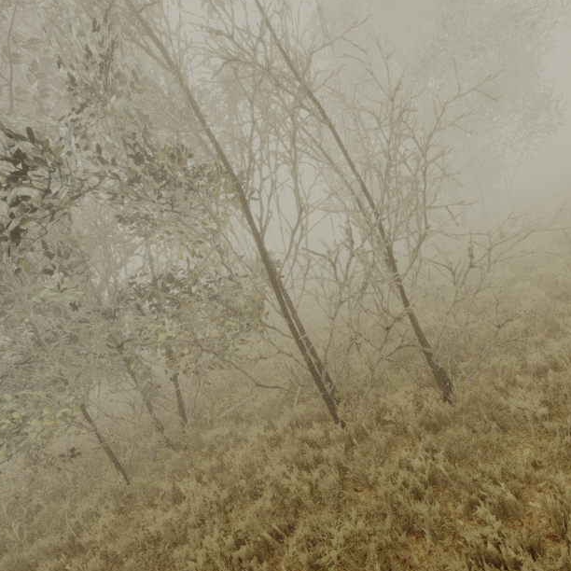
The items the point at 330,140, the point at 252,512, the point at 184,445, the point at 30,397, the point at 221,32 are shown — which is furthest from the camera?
the point at 330,140

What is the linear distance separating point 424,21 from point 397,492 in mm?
21040

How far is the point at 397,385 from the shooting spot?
5579 millimetres

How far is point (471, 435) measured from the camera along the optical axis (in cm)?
436

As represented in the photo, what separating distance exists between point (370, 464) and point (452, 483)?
102cm

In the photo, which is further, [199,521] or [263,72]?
[263,72]

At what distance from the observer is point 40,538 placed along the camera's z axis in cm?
555

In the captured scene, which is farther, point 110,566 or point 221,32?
point 110,566

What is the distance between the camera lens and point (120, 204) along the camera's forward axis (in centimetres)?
512

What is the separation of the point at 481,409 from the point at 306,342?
3029mm

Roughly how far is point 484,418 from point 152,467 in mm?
6441

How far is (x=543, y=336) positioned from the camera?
5440 millimetres

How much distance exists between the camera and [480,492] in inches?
129

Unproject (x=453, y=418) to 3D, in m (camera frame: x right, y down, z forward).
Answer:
(2.65, 2.10, 4.71)

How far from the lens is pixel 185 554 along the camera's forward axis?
4010mm

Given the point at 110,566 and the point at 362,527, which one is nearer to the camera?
the point at 362,527

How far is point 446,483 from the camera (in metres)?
3.76

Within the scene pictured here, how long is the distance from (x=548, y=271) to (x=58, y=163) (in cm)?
960

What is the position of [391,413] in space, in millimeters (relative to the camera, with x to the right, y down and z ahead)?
(1821, 2214, 5139)

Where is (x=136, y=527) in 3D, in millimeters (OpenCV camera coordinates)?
(-2466, 4017, 4912)

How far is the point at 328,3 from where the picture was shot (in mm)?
13774

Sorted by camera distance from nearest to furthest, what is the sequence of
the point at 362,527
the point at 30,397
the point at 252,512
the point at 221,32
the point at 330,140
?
the point at 362,527
the point at 252,512
the point at 221,32
the point at 30,397
the point at 330,140

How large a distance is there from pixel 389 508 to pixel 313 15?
65.5 feet
